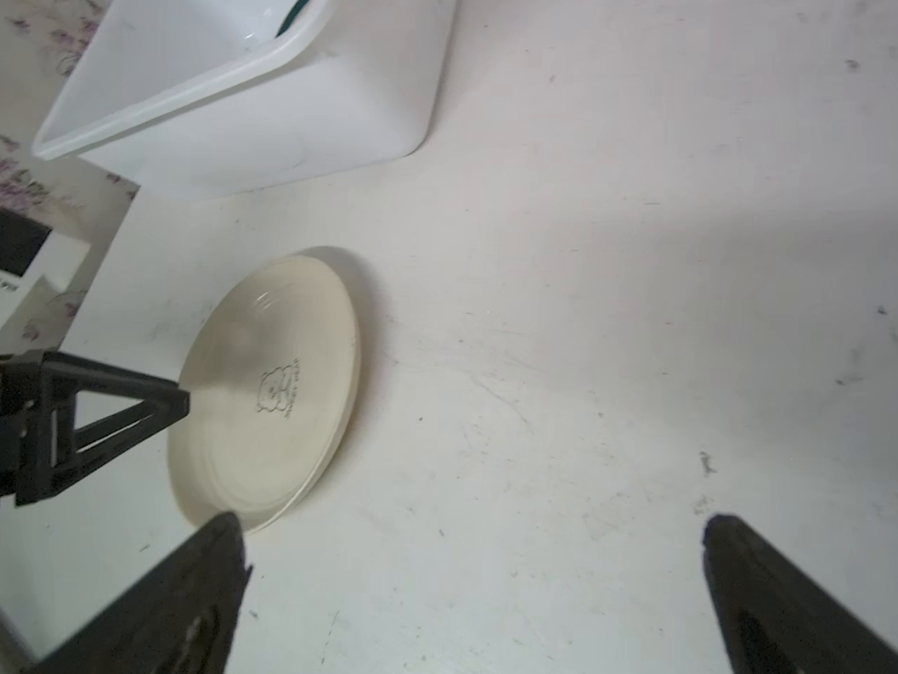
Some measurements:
Give the straight-line distance between the plate at (270,366) and the tool tip.
[A] 100.6 inches [B] 26.5 inches [C] 51.7 inches [D] 13.6 inches
D

Give the straight-line distance between the white plastic bin at (204,105) and the tool tip.
[A] 25.2 inches [B] 70.1 inches [C] 15.1 inches [D] 42.1 inches
C

